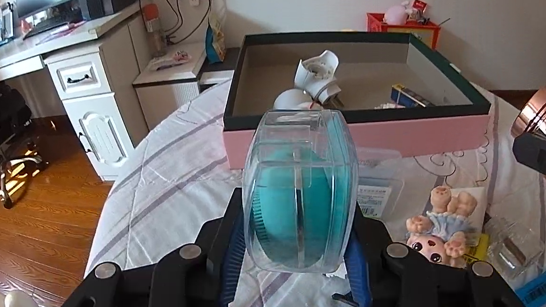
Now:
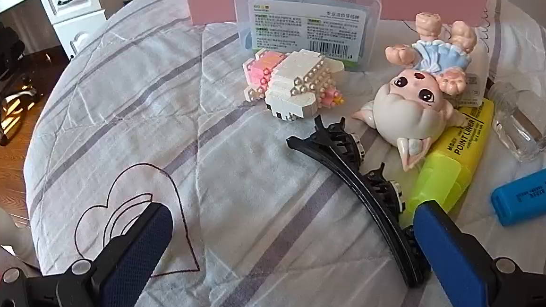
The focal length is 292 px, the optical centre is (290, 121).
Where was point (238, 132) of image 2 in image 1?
[294, 289]
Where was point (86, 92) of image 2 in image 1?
[142, 239]
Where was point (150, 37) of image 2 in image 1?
[193, 182]
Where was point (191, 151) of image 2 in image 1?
[258, 306]
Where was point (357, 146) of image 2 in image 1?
hidden
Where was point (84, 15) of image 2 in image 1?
[93, 95]
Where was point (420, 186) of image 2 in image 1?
out of view
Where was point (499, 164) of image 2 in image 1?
hidden
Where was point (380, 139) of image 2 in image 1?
hidden
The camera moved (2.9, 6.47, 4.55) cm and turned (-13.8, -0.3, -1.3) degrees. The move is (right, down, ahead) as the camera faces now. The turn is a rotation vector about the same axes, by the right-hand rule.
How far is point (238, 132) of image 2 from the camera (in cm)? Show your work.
Same point in image 1: (294, 289)
Lens distortion: too large to triangulate
Depth by eye ≈ 15.4 cm
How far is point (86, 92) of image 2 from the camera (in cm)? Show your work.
Same point in image 1: (142, 239)
Lens distortion: too large to triangulate
Depth by eye ≈ 17.9 cm
